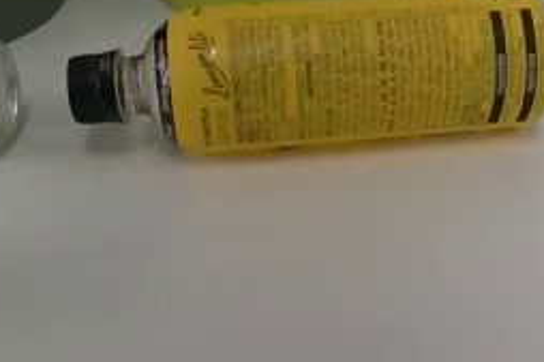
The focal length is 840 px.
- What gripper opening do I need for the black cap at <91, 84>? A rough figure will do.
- My estimate is 2 cm.
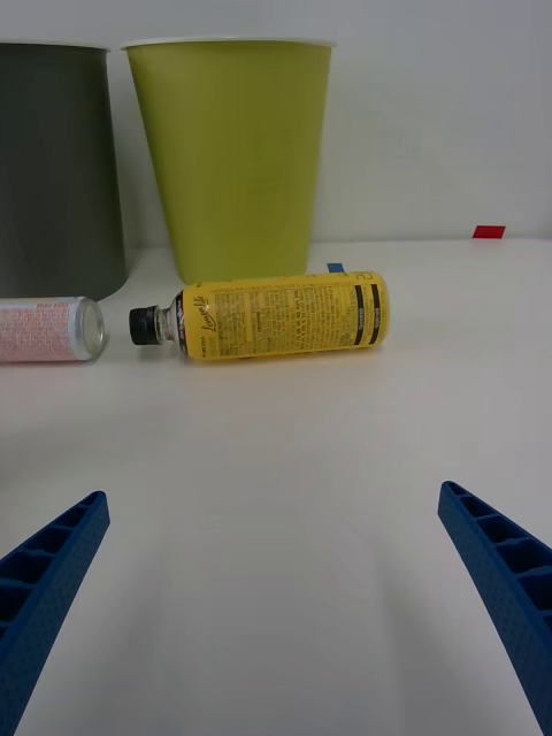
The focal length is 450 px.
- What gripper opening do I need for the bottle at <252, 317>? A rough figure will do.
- My estimate is 6 cm.
